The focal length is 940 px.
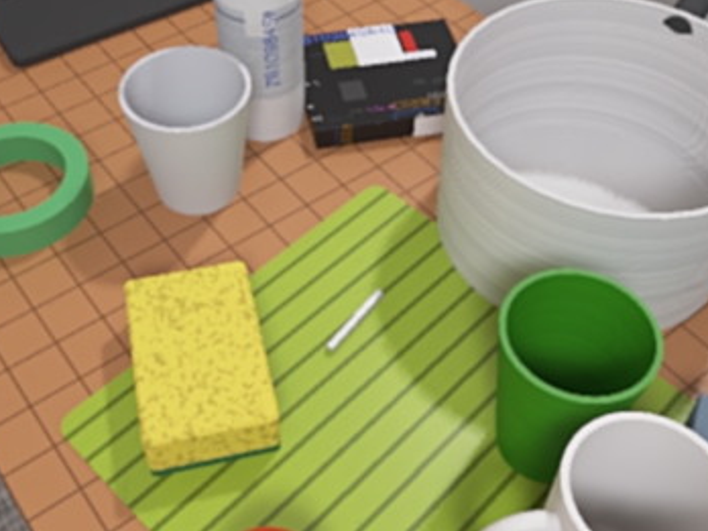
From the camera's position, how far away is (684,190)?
0.661 meters

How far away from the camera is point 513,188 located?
516mm

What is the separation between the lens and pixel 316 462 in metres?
0.528

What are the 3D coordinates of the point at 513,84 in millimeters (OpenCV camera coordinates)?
(113, -128, 661)

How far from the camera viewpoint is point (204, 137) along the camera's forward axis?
575 millimetres

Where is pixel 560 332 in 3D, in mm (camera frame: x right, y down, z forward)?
(111, 36, 514)

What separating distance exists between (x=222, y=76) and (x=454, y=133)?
0.566 ft

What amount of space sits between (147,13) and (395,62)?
21.6 cm

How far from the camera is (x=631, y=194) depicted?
0.657m

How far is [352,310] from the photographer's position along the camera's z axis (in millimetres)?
594

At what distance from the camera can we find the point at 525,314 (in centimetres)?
49.5

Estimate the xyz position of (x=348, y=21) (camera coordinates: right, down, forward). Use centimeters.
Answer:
(-0.4, -20.6, 78.5)

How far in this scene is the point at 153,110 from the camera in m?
0.632

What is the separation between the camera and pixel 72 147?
2.126ft
